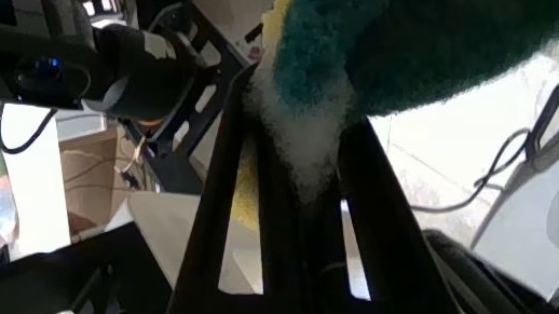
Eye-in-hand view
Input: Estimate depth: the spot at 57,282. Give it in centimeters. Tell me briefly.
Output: 32 centimetres from the camera.
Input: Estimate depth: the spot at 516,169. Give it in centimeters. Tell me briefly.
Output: 116 centimetres from the camera.
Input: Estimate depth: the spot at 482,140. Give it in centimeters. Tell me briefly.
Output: 126 centimetres from the camera.
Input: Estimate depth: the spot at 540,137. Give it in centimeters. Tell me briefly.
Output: 111 centimetres from the camera.
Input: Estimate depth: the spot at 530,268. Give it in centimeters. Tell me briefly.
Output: 118 centimetres from the camera.
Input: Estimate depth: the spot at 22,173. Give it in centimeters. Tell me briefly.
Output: 165 centimetres from the camera.
